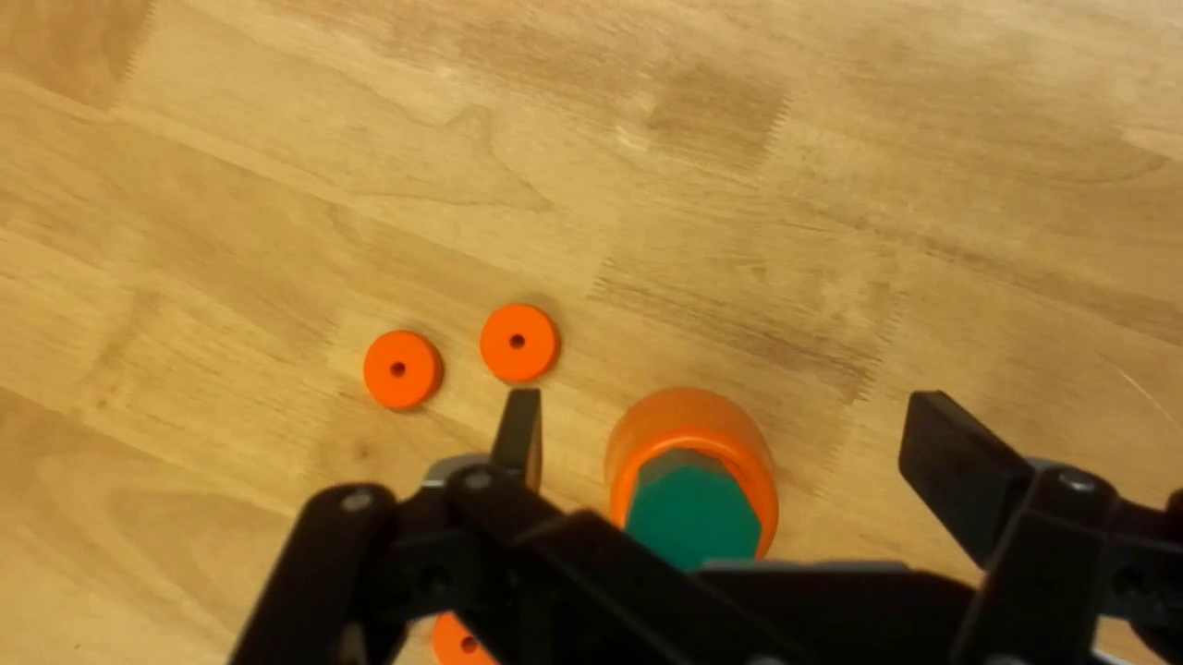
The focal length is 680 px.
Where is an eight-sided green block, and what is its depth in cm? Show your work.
Location: (691, 515)
Edge pixels: (634, 496), (760, 530)
Size in pixels = sqrt((760 - 634)^2 + (530 - 496)^2) = 131 px
True size ≈ 3.9 cm
Distance = focal length * true size / size in pixels = 680 * 3.9 / 131 = 20.2 cm
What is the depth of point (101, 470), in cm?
34.6
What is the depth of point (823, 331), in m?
0.311
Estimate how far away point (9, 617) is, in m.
0.349
